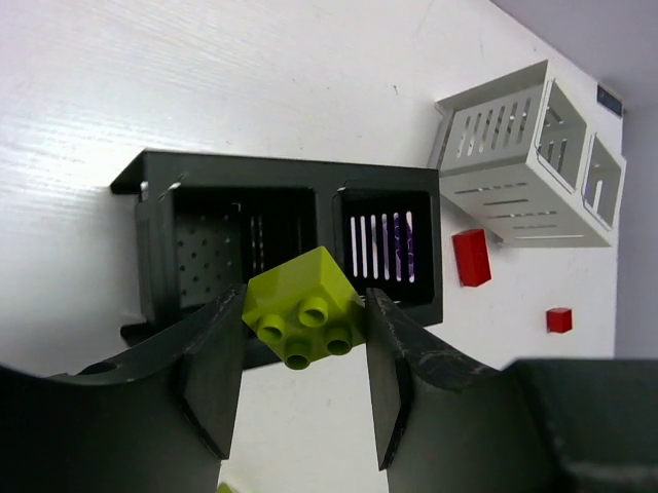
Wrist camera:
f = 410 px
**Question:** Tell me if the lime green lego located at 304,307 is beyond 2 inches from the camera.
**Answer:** Yes.

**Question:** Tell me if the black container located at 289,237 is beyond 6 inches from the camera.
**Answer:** Yes.

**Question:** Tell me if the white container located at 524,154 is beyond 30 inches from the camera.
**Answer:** No.

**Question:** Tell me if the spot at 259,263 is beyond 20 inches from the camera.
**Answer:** No.

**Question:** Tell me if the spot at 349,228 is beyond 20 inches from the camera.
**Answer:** No.

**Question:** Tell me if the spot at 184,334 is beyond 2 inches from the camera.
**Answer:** Yes.

